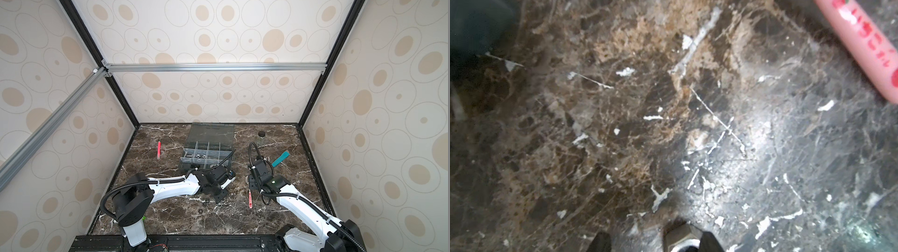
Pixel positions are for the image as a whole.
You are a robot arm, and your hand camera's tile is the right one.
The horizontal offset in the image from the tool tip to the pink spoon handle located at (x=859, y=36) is 10.2 cm to the right.
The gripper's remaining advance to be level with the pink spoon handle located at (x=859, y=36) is 5.1 cm.
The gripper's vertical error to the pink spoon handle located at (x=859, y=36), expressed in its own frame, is 7.4 cm up.
